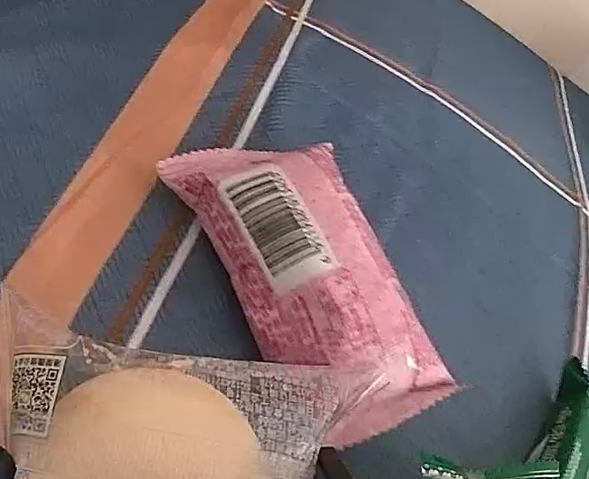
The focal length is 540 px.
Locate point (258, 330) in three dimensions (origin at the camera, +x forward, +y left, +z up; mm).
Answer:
(162, 11, -27)

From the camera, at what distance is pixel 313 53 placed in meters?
0.26

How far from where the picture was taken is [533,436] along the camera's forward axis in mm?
210

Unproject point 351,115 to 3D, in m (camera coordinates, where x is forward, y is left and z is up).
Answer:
(0.243, -0.028, 0.056)

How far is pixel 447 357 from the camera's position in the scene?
20.5cm

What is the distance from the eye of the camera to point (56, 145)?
0.18m

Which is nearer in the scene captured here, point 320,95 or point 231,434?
point 231,434

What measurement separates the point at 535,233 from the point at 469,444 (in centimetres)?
12.4

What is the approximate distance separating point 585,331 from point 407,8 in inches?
8.63

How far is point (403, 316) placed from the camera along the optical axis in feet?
0.52

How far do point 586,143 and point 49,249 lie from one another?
0.37m

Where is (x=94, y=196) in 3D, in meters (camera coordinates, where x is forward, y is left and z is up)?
(0.173, 0.066, 0.015)

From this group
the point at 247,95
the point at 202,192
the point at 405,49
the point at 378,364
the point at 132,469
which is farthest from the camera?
the point at 405,49

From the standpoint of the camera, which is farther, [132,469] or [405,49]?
[405,49]

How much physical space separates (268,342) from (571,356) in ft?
0.56

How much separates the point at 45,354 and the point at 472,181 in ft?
0.71

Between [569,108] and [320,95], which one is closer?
[320,95]

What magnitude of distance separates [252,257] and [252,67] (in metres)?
0.11

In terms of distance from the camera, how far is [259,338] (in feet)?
0.53

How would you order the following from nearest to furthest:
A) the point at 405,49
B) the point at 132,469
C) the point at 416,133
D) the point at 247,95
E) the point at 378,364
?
the point at 132,469 → the point at 378,364 → the point at 247,95 → the point at 416,133 → the point at 405,49

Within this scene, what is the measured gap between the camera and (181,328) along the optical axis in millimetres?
165

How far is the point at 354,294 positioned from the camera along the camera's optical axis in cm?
15.6

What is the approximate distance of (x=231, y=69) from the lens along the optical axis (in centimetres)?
22.7
